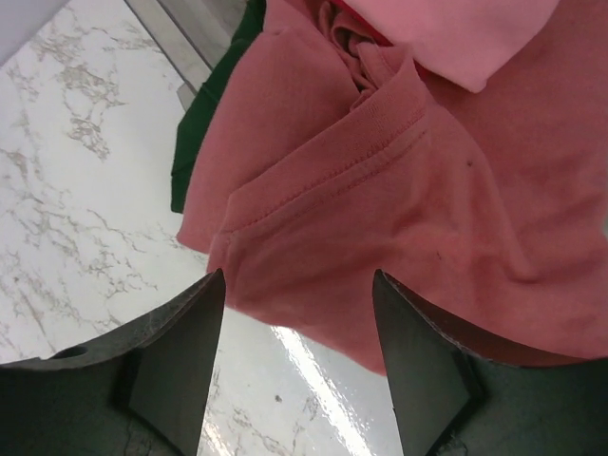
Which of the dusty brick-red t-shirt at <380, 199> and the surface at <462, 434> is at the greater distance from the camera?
the dusty brick-red t-shirt at <380, 199>

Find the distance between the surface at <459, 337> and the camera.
3.2 in

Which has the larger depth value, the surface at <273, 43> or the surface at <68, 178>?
the surface at <68, 178>

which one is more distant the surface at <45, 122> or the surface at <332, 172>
the surface at <45, 122>

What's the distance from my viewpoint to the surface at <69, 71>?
13.1 in

